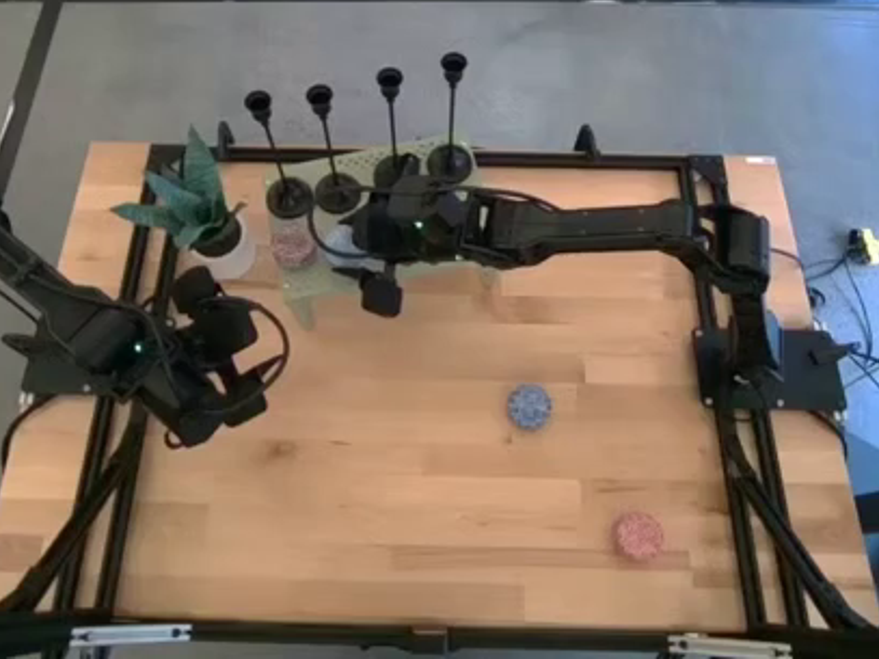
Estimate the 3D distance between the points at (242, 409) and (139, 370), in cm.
14.1
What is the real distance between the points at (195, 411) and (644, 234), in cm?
48.6
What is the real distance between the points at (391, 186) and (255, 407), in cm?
32.0
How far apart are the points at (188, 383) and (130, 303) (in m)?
0.10
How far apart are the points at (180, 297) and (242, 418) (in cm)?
16.2
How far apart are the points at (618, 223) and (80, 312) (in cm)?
54.6
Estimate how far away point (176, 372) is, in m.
0.69
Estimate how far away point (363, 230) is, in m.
0.81
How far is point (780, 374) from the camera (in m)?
0.95
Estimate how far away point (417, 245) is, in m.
0.84
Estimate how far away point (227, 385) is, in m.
0.79
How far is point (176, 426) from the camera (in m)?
0.66
